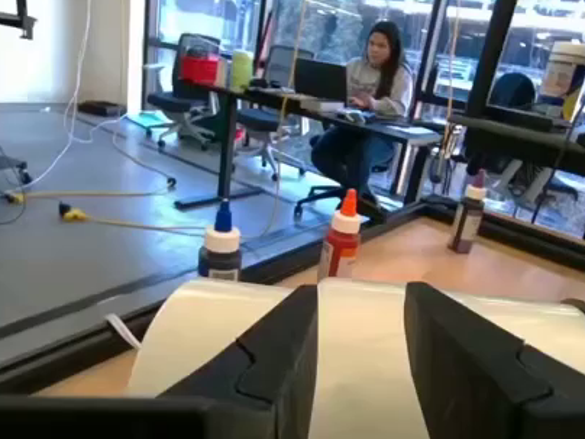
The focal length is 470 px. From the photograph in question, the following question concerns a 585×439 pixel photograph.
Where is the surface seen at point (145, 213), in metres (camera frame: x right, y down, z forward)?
(-0.907, -0.035, 2.932)

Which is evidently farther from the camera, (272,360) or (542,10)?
(542,10)

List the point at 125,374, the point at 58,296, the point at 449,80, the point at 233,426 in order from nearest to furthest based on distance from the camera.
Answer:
the point at 233,426 < the point at 125,374 < the point at 58,296 < the point at 449,80

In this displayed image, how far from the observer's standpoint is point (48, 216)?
270.5 centimetres

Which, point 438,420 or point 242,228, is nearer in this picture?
point 438,420

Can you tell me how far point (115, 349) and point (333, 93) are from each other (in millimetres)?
2281

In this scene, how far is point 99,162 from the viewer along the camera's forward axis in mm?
3728

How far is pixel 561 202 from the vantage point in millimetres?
2480

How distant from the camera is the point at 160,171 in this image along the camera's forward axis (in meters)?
3.737

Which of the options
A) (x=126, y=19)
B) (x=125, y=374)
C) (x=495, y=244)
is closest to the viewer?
(x=125, y=374)

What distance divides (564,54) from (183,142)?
3.898 metres

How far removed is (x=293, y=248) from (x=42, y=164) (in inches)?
137.38

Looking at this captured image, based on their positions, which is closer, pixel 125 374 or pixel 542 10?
pixel 125 374

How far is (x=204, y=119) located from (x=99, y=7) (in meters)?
1.664

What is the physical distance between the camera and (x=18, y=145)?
3.786m

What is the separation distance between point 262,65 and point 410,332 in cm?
381.8

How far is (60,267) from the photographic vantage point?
86.90 inches

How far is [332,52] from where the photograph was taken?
12.731 feet

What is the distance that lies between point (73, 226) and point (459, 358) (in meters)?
2.846

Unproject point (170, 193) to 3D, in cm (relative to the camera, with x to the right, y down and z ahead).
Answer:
(-86.4, -18.3, 335.6)

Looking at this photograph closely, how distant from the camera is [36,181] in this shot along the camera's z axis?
317.5cm

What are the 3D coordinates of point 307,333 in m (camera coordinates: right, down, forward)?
(0.003, 0.019, 0.080)

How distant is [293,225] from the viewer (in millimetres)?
3138
